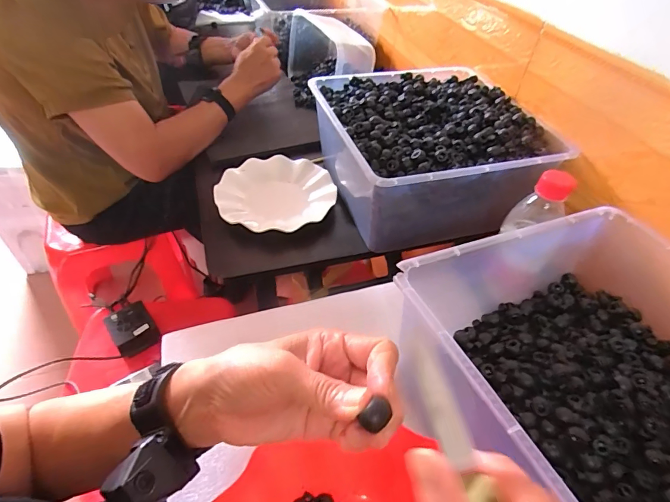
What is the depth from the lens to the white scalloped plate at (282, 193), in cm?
63.9
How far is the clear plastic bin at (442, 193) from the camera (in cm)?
62.8
